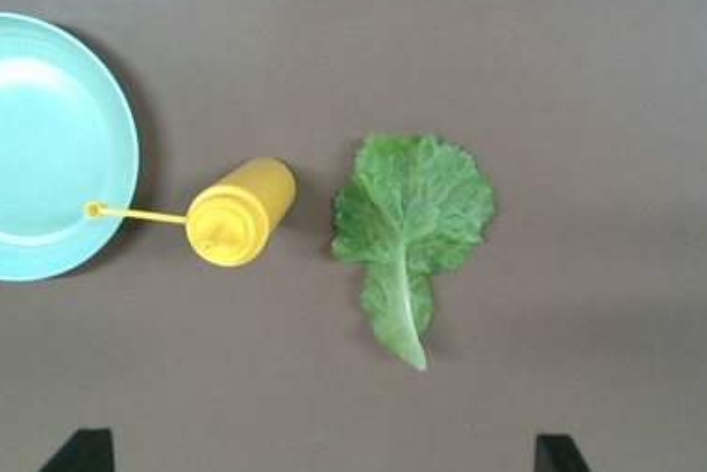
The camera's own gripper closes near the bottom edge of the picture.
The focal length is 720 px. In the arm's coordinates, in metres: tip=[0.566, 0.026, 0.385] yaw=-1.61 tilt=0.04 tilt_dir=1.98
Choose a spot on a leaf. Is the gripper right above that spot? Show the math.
Leaf: at (417, 204)
Spot straight below the gripper: (377, 204)
Offset right in the image ≈ 0.030 m
Offset up in the image ≈ 0.000 m
Image right, in the arm's axes = (cos(yaw), sin(yaw)) = (cos(-1.61), sin(-1.61)) = (-0.039, -0.999)
Image up, in the arm's axes = (-sin(yaw), cos(yaw)) = (0.999, -0.039)
Move = offset right * image right + offset up * image up = 0.030 * (-0.039, -0.999) + 0.000 * (0.999, -0.039) = (-0.001, -0.030) m
Goal = tip + move = (0.566, 0.026) + (-0.001, -0.030) = (0.565, -0.004) m
Length of the move = sqrt((-0.001)^2 + (-0.030)^2) = 0.030 m
Lined up (within 0.02 m)? 0.030 >= 0.02, so no
